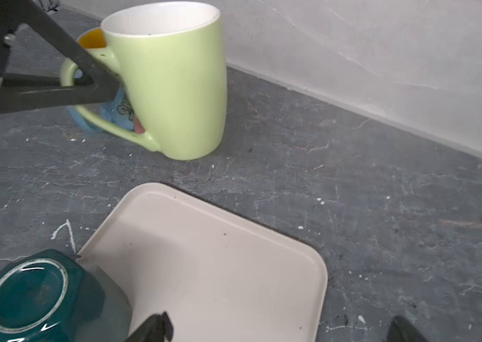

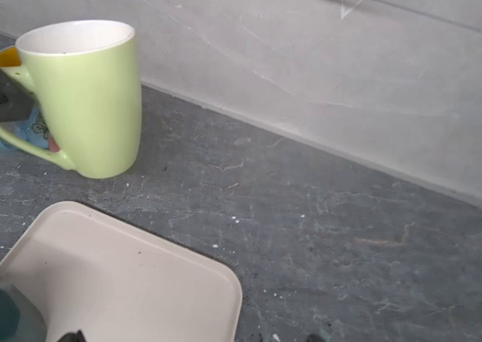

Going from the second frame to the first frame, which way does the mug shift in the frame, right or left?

right

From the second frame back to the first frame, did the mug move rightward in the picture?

yes

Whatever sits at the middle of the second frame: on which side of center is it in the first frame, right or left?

right

